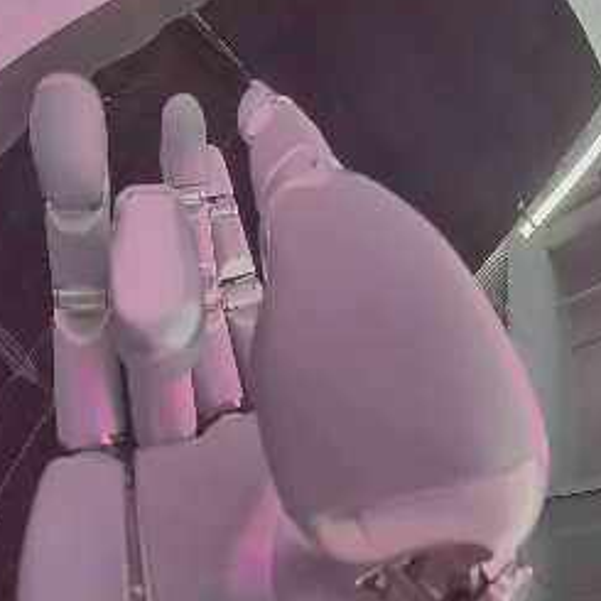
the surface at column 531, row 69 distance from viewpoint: 762 mm.
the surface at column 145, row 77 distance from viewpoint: 756 mm.
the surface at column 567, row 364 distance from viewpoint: 2269 mm.
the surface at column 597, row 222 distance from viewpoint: 2102 mm.
